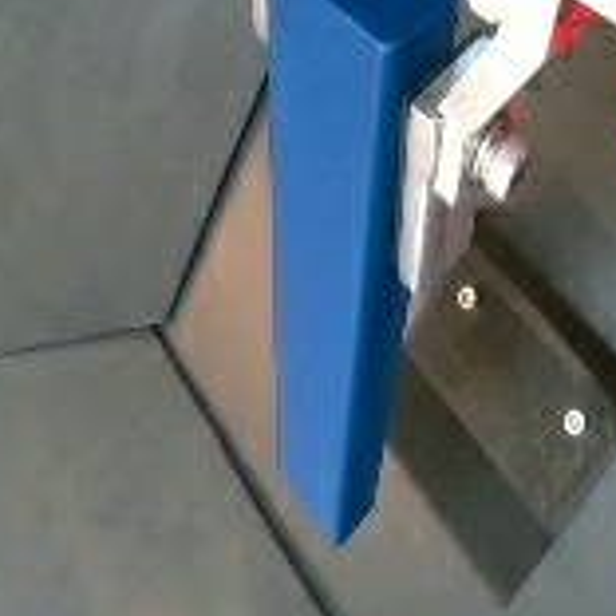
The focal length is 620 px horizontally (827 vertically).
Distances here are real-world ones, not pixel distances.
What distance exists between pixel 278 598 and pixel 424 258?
13.31 inches

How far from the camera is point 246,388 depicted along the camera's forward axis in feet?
1.521

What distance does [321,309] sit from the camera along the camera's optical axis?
154 mm

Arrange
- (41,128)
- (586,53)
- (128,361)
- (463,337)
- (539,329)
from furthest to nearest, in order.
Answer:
(128,361) > (41,128) > (463,337) > (586,53) > (539,329)

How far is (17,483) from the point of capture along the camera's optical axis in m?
0.477

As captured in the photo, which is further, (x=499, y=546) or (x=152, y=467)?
(x=152, y=467)

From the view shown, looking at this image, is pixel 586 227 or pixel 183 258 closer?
pixel 586 227

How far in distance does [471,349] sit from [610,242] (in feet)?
0.277

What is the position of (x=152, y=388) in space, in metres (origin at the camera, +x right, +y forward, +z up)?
(-0.123, 0.497, -0.048)

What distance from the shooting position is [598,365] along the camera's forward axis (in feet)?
0.897

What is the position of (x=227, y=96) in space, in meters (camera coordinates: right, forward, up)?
(-0.056, 0.438, 0.112)

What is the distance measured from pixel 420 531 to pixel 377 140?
297mm

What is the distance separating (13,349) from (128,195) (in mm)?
153

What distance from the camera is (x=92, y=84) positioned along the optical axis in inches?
17.19

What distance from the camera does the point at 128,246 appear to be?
0.484m

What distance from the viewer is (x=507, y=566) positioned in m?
0.316

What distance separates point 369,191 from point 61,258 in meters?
0.419

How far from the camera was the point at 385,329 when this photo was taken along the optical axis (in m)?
0.153

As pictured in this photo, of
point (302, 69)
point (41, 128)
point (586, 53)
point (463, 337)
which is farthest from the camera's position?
point (41, 128)

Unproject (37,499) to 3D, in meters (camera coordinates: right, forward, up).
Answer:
(-0.202, 0.471, -0.108)

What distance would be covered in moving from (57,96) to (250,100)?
136mm

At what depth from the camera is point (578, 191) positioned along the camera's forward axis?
1.031ft

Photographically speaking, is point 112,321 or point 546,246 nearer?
point 546,246
